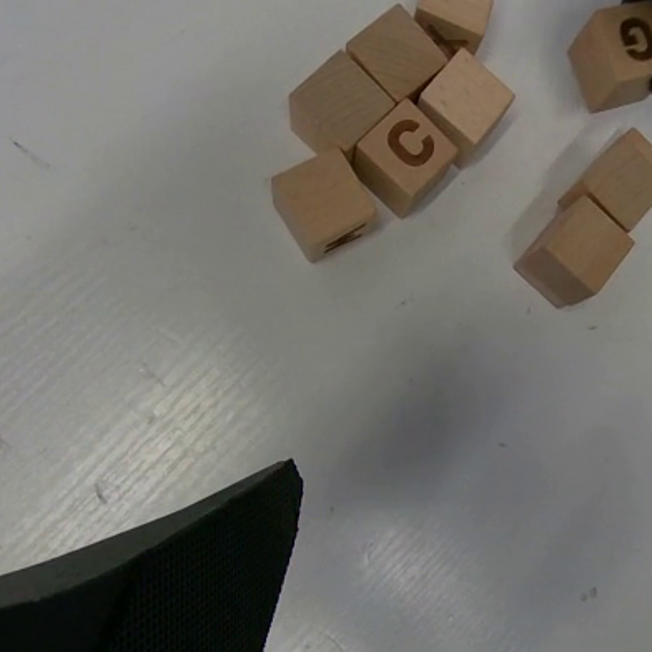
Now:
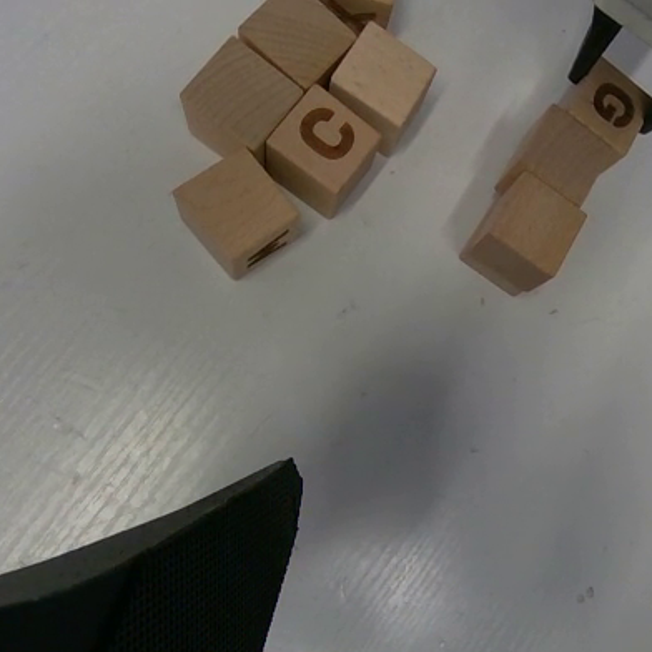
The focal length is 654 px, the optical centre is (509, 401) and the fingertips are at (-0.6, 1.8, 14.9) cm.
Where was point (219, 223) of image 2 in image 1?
[306, 211]
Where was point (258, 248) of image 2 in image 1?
[336, 237]
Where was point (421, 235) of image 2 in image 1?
[481, 242]
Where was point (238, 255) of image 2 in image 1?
[318, 241]
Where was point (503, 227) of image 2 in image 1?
[556, 242]
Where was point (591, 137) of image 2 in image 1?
[651, 170]
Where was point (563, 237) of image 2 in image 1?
[609, 259]
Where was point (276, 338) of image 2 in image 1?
[340, 319]
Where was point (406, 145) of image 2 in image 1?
[478, 161]
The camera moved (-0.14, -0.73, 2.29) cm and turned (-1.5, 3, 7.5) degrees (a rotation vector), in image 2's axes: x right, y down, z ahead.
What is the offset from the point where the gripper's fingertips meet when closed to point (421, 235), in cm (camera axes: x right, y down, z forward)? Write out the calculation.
Same point in image 1: (481, 242)
Lens distortion: small
Corrected for the turn = (481, 242) rotated by (1.5, -3, -7.5) degrees = (424, 230)
Shift in y = 230 − 235 = -5 px, too small to triangulate
Estimated depth ≈ 27.3 cm
Right of the camera = (x − centre x) × depth ÷ focal length = (421 − 509) × 27.3 ÷ 654 = -3.7 cm
Down from the camera = (y − centre y) × depth ÷ focal length = (235 − 401) × 27.3 ÷ 654 = -6.9 cm
Offset = (right, down, depth) − fingertips = (-3.7, -6.9, 27.3) − (-0.6, 1.8, 14.9) = (-3.1, -8.7, 12.4) cm
Would the fingertips close on that exact spot? no
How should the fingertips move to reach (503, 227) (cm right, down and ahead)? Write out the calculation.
Same point in image 1: (556, 242)
Lens distortion: small
Corrected for the turn = (556, 242) rotated by (1.5, -3, -7.5) degrees = (500, 221)
Shift in y = 221 − 227 = -6 px, too small to triangulate
Estimated depth ≈ 23.8 cm
Right of the camera = (x − centre x) × depth ÷ focal length = (503 − 509) × 23.8 ÷ 654 = -0.2 cm
Down from the camera = (y − centre y) × depth ÷ focal length = (227 − 401) × 23.8 ÷ 654 = -6.3 cm
Offset = (right, down, depth) − fingertips = (-0.2, -6.3, 23.8) − (-0.6, 1.8, 14.9) = (0.4, -8.1, 8.9) cm
Would the fingertips close on that exact spot? no
